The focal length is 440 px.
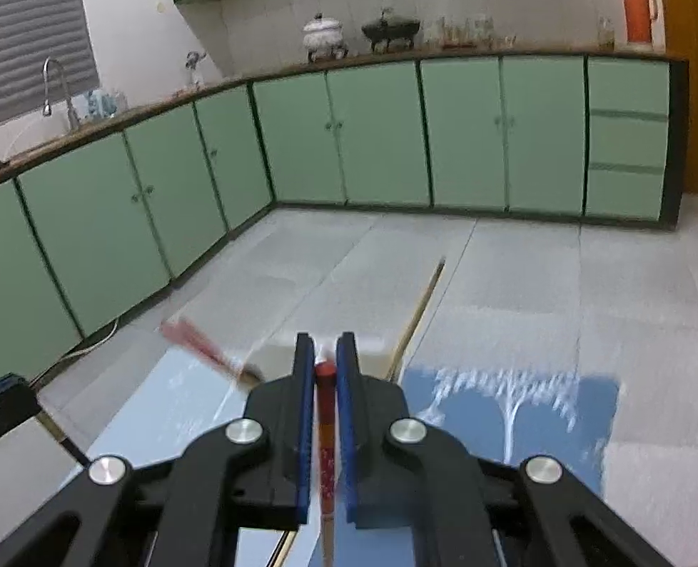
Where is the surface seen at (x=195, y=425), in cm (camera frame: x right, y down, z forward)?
(-18.7, 17.9, 49.9)

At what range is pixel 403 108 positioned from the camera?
184.3 centimetres

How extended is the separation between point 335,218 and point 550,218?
1073 millimetres

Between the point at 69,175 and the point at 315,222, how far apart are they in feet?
4.106

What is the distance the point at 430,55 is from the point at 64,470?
204.6 centimetres

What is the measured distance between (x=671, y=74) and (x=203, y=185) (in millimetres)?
2114

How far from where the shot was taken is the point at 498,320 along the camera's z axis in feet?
4.470

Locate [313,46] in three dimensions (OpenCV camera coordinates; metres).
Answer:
(-0.174, -1.223, 2.030)

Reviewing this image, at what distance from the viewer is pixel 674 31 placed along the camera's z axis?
4.754 ft

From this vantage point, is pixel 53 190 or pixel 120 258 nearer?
pixel 53 190

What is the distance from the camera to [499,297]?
4.814 feet

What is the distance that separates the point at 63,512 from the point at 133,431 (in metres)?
0.519

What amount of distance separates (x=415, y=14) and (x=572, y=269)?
1.556 m

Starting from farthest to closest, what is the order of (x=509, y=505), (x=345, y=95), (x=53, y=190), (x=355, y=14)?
(x=355, y=14)
(x=345, y=95)
(x=53, y=190)
(x=509, y=505)

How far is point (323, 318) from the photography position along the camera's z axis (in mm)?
1527

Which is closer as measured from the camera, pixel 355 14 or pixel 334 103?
pixel 334 103

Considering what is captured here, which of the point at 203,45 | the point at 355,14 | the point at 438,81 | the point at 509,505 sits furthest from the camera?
the point at 203,45

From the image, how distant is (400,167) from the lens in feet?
6.631

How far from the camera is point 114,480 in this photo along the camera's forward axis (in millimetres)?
63

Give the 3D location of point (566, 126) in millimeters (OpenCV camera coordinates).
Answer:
(911, -625, 1565)

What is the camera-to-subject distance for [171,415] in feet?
1.685

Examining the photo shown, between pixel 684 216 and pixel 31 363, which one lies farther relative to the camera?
pixel 684 216

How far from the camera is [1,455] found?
3.401 ft
